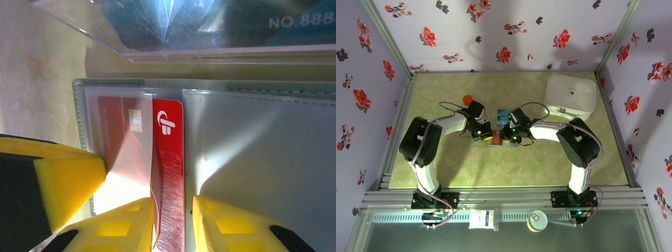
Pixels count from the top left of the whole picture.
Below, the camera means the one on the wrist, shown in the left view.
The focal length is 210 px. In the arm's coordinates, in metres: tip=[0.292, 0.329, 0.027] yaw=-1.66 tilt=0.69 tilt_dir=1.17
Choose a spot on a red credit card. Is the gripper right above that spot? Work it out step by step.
Red credit card: pixel (168, 158)
Going straight down, the gripper lands at: (178, 202)
Gap right in the image ≈ -0.005 m
Gap up in the image ≈ 0.021 m
Image right, in the arm's axes = (cos(yaw), sin(yaw)) = (cos(-1.66), sin(-1.66)) = (-0.089, -0.996)
Image up, in the arm's axes = (-sin(yaw), cos(yaw)) = (0.996, -0.089)
Move = gap right * image right + gap up * image up = -0.005 * (-0.089, -0.996) + 0.021 * (0.996, -0.089) = (0.021, 0.003) m
New position = tip + move = (0.292, 0.329) + (0.021, 0.003) = (0.313, 0.332) m
Distance to move = sqrt(0.021^2 + 0.003^2) = 0.021 m
Lined up (within 0.02 m)? 0.021 >= 0.02, so no
